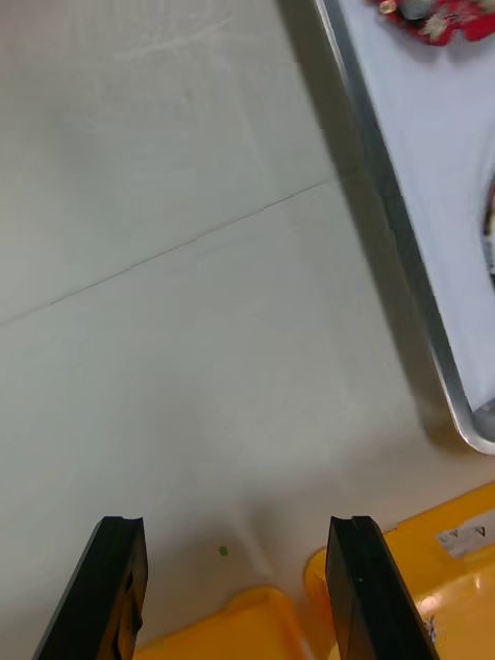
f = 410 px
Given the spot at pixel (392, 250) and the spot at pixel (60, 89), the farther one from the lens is the spot at pixel (392, 250).
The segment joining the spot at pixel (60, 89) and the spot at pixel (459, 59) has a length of 21.5 cm.
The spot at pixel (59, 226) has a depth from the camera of 21.4 cm.
